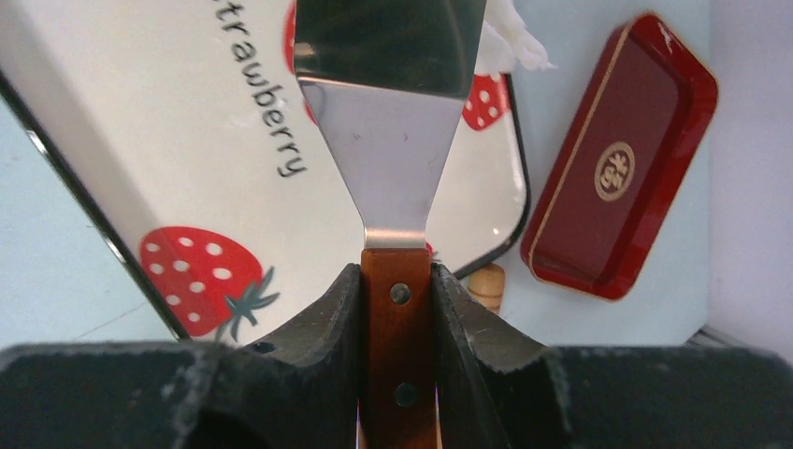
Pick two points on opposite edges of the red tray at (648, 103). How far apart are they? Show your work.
Real size: about 24.1 cm
Edge pixels: (568, 288), (677, 38)
Size in pixels = sqrt((677 - 568)^2 + (288 - 38)^2) = 273 px
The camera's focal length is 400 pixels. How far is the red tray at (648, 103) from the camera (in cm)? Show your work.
Distance from the camera = focal length * real size / size in pixels = 400 * 24.1 / 273 = 35.3 cm
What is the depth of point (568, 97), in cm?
33.4
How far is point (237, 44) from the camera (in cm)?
21.6
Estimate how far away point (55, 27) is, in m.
0.182
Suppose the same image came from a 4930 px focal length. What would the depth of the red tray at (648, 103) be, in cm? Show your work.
Distance from the camera = focal length * real size / size in pixels = 4930 * 24.1 / 273 = 435.2 cm
